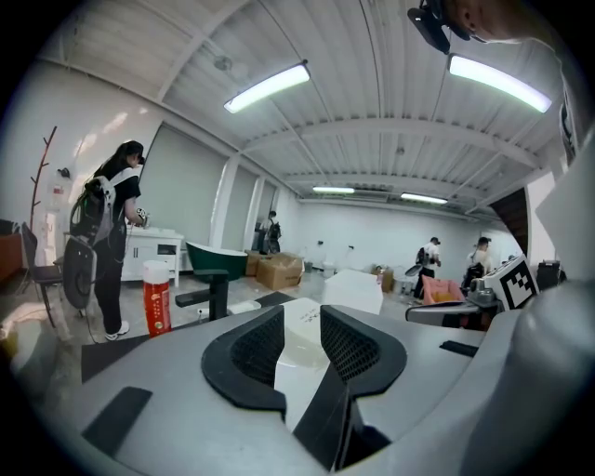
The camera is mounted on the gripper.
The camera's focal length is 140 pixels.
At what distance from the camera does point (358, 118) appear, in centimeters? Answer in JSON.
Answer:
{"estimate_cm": 162.6}
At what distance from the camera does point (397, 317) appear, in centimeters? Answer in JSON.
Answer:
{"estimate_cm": 202.6}
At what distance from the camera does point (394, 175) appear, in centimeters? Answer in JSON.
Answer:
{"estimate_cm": 286.2}
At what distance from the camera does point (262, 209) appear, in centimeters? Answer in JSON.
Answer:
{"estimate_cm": 406.8}
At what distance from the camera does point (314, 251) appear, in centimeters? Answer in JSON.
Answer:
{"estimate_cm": 517.3}
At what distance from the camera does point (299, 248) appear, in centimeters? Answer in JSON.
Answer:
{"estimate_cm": 542.3}
